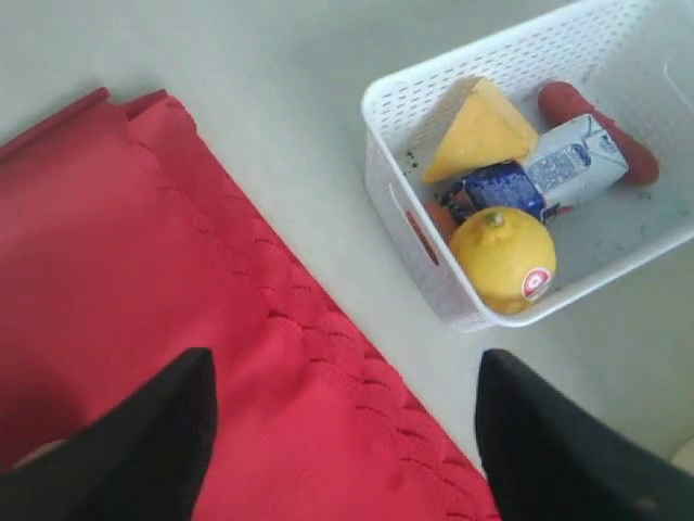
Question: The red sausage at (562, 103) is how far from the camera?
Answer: 0.362 metres

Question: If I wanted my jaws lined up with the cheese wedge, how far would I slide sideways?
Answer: 0.085 metres to the right

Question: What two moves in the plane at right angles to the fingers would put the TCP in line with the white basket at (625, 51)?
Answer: 0.190 metres to the right, 0.065 metres up

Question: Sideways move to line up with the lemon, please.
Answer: 0.074 metres to the right

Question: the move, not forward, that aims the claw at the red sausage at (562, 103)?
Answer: 0.147 metres to the right, 0.032 metres up

